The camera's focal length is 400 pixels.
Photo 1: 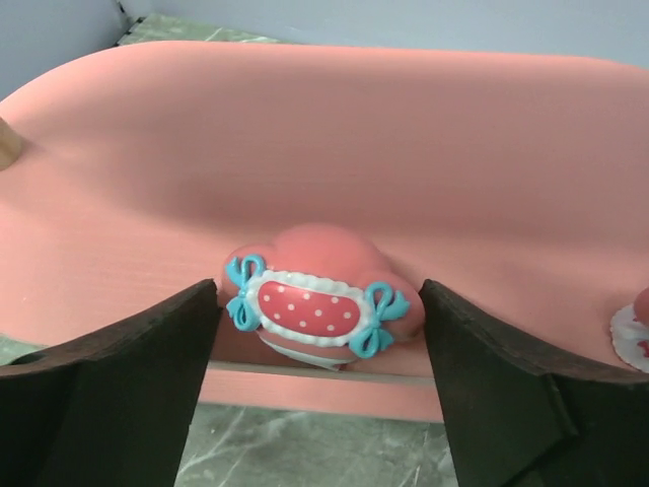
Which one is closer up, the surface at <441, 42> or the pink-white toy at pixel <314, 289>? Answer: The pink-white toy at pixel <314, 289>
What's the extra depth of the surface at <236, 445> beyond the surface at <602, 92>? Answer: 97 millimetres
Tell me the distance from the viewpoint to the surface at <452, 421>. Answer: 111 millimetres
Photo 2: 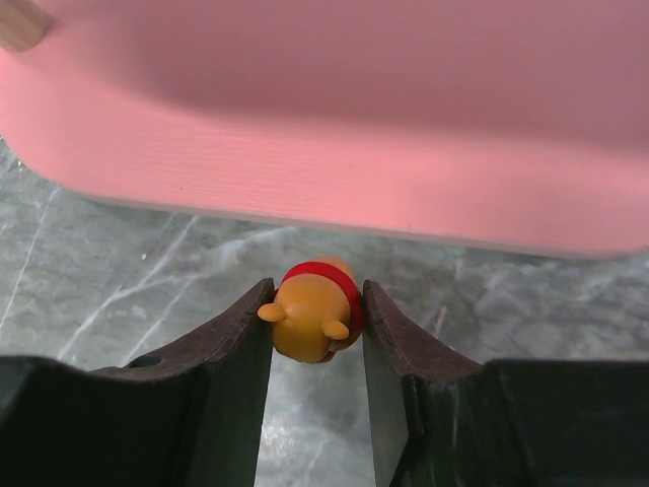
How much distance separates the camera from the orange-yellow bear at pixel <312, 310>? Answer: 109 millimetres
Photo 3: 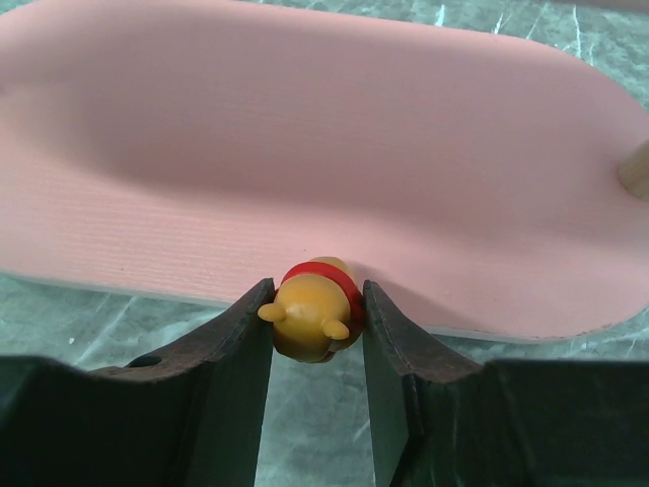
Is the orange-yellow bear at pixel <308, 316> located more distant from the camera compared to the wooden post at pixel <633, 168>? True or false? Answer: False
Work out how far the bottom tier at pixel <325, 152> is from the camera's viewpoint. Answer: 201 millimetres
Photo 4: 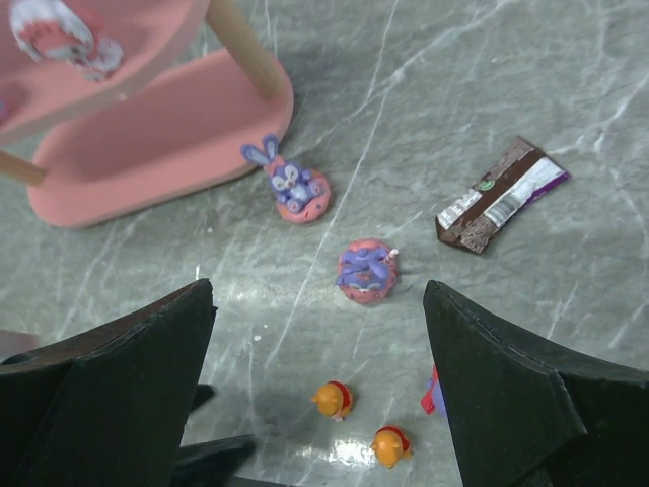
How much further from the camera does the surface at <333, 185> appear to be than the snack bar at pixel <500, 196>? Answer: 80 millimetres
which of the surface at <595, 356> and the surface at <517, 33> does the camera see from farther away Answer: The surface at <517, 33>
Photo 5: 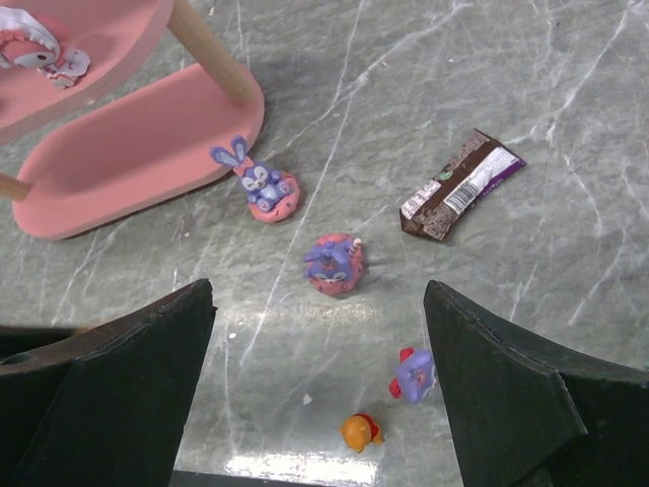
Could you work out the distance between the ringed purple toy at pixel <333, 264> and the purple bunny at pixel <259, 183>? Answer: 137 millimetres
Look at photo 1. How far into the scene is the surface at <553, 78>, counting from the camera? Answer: 212 millimetres
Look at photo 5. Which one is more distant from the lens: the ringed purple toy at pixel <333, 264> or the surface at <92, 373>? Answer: The ringed purple toy at pixel <333, 264>
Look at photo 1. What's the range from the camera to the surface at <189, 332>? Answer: 122 millimetres
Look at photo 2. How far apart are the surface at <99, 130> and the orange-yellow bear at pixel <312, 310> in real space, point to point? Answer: 164 millimetres
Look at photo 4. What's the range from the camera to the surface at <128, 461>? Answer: 89 millimetres
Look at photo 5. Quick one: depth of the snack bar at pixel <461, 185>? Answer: 376 millimetres
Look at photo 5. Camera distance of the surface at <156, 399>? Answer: 103 millimetres
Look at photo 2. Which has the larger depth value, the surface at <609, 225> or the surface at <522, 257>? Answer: The surface at <522, 257>
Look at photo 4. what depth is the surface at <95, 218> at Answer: 503 millimetres
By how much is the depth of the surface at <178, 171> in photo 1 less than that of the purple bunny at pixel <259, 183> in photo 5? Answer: 245 millimetres
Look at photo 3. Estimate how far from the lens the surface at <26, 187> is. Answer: 187 millimetres
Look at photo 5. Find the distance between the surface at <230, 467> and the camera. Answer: 387 millimetres
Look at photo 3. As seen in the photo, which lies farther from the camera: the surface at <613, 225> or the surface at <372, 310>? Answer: The surface at <613, 225>
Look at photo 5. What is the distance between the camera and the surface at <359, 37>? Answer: 497 millimetres
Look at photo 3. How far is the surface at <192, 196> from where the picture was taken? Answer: 189 millimetres
